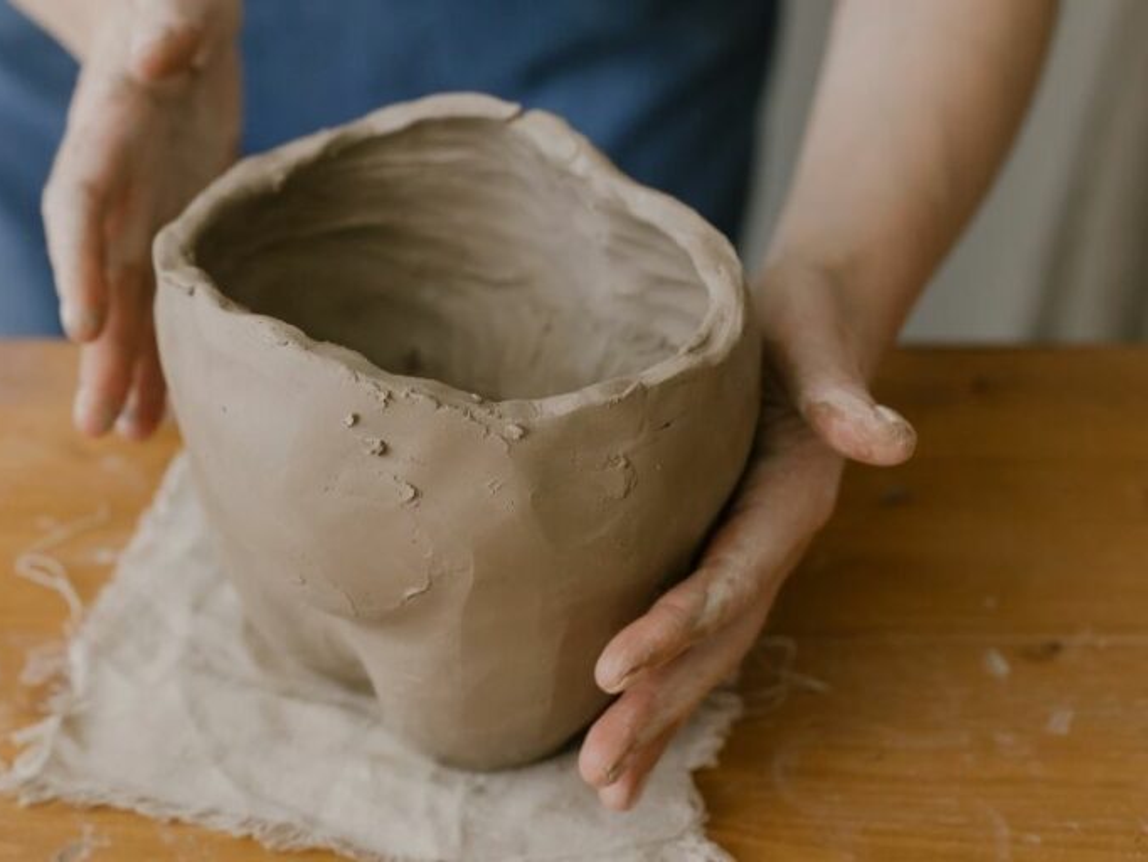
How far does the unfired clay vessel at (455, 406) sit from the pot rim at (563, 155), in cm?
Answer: about 15.4 centimeters
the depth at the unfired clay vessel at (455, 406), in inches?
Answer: about 32.8 inches
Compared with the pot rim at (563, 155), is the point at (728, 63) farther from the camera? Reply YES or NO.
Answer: YES
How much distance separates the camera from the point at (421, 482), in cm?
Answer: about 84.6 centimeters
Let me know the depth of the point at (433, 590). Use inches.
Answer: about 34.4 inches
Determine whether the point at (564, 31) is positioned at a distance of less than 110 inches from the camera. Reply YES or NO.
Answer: YES
